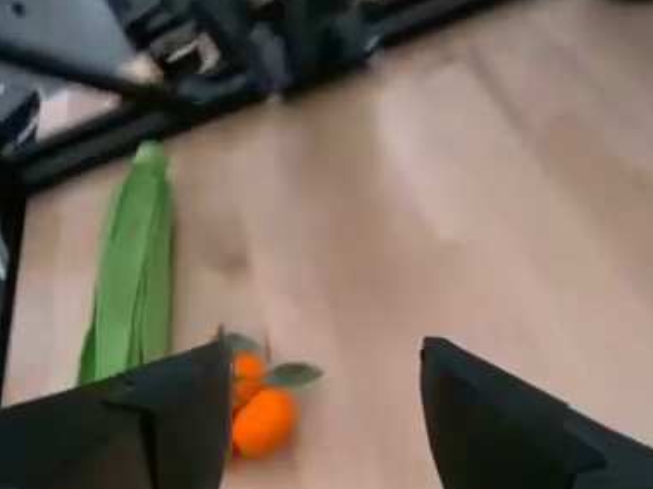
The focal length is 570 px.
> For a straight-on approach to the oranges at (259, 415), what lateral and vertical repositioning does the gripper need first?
20 millimeters left, 147 millimeters down
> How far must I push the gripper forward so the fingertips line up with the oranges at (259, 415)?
About 199 millimeters
